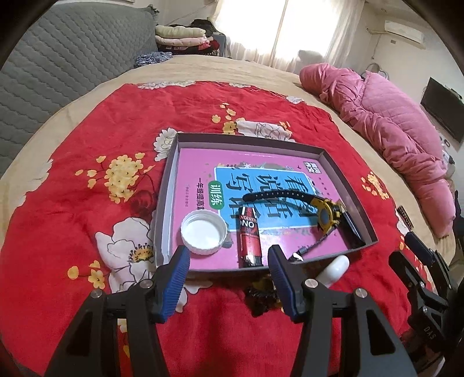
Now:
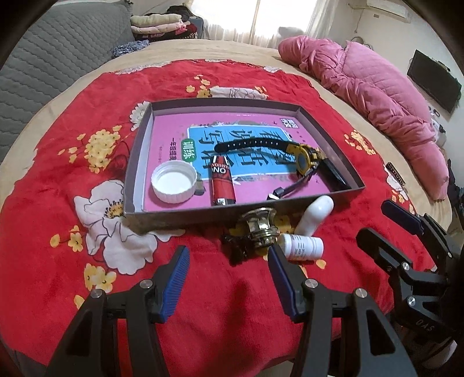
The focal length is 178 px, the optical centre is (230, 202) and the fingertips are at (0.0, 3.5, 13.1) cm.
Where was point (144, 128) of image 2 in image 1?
[171, 163]
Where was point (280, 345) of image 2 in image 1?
out of view
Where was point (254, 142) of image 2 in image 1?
[281, 193]
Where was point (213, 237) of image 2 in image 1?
[238, 289]
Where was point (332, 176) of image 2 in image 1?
[349, 229]
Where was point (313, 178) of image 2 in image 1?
[332, 232]
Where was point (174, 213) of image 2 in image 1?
[204, 269]
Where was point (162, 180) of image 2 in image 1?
[191, 228]
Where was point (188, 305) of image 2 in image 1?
[211, 350]
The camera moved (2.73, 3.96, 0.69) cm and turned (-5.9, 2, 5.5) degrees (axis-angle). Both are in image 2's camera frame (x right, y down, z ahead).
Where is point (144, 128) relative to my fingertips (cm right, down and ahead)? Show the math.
In image 1: (171, 163)
Lens distortion: too large to triangulate
Depth by eye ≈ 22.5 cm
Right of the camera ≈ -12.6 cm
Down from the camera ≈ -11.0 cm
From the fingertips = (right, down, depth) − fingertips = (-12.6, -11.0, 22.5) − (0.0, 3.5, 13.1) = (-12.6, -14.5, 9.4) cm
Is that point where the fingertips would close? no
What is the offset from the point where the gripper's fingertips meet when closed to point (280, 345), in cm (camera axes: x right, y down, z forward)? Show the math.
In image 1: out of view, so can't triangulate
Depth by eye ≈ 11.9 cm
Right of the camera ≈ 4.6 cm
Down from the camera ≈ 13.1 cm
From the fingertips = (right, down, depth) − fingertips = (4.6, 13.1, 11.9) − (0.0, 3.5, 13.1) = (4.6, 9.6, -1.2) cm
Is that point where the fingertips would close? no
